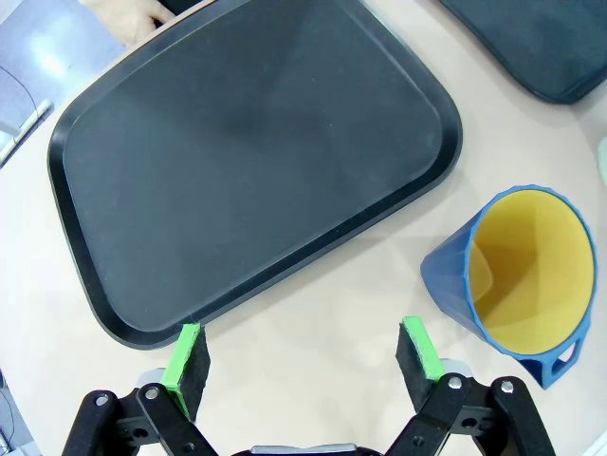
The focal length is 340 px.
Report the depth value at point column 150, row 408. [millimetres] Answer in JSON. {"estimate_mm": 82}
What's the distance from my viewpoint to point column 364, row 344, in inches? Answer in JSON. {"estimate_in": 9.5}
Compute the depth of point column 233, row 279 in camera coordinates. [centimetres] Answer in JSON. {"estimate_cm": 25.3}
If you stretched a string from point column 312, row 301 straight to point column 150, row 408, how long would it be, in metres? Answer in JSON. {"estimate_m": 0.175}
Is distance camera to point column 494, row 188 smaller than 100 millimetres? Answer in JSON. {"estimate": false}
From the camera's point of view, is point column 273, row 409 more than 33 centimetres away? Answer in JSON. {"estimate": false}
